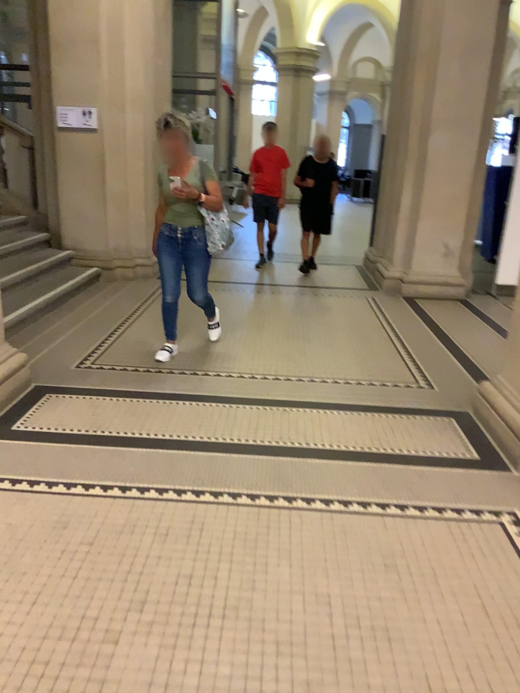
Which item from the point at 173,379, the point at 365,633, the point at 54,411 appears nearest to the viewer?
the point at 365,633

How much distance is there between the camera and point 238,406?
3426mm

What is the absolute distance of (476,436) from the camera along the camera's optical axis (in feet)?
10.3

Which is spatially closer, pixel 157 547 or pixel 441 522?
pixel 157 547

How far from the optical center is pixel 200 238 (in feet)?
13.3

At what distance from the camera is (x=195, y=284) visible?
13.6 ft

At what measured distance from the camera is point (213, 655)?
168 centimetres

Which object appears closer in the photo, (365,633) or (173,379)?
(365,633)

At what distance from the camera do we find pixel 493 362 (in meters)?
4.42

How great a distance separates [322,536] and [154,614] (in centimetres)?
72

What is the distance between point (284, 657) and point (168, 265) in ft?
9.93

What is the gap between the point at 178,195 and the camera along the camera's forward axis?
13.0 ft

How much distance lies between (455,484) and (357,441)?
0.56 m

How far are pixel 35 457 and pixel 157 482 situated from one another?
2.10 ft

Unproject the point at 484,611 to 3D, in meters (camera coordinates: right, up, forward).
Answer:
(0.76, -0.91, 1.93)

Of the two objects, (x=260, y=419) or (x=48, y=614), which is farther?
(x=260, y=419)

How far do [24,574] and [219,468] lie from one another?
0.99m

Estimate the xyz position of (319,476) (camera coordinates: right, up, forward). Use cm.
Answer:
(28, -64, 269)

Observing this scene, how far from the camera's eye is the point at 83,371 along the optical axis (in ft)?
12.6

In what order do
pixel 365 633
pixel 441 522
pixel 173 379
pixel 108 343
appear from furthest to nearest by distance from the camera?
pixel 108 343, pixel 173 379, pixel 441 522, pixel 365 633

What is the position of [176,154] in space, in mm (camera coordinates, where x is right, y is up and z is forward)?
(-577, 1285, 4004)

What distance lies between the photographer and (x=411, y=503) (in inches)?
98.5

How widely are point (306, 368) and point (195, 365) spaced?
0.79m
